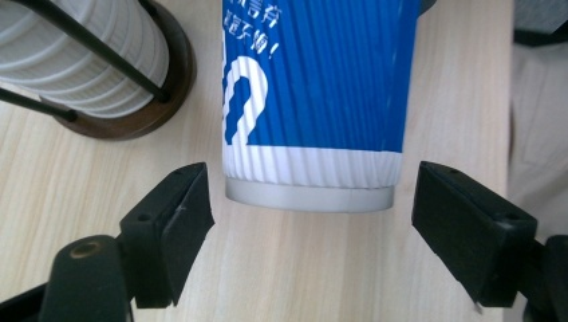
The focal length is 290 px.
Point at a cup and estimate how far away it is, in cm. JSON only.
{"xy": [311, 101], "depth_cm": 7.7}
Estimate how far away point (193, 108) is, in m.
0.208
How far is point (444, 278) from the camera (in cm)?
19.3
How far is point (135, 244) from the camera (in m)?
0.066
